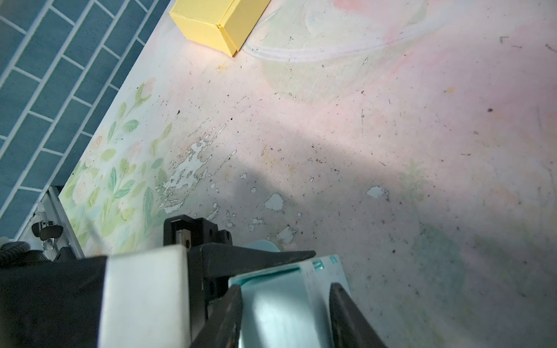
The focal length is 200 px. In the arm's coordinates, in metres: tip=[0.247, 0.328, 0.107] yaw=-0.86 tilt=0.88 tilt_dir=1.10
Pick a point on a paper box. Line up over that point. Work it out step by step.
Paper box: at (283, 310)
Where the gripper would land: (281, 294)
Gap right in the image ≈ 0.005 m
Gap up in the image ≈ -0.005 m
Image right, in the arm's axes = (cos(yaw), sin(yaw)) = (cos(-0.86), sin(-0.86)) = (0.652, -0.758)
Image up, in the arm's axes = (-sin(yaw), cos(yaw)) = (0.758, 0.652)
Move = gap right × image right + gap up × image up = 0.005 × (0.652, -0.758) + (-0.005) × (0.758, 0.652) = (-0.001, -0.007) m
Goal = tip + move = (0.247, 0.328) + (-0.001, -0.007) = (0.246, 0.321) m
Length of the move = √((-0.001)² + (-0.007)²) = 0.007 m
Already lined up (within 0.02 m)? 0.007 < 0.02, so yes
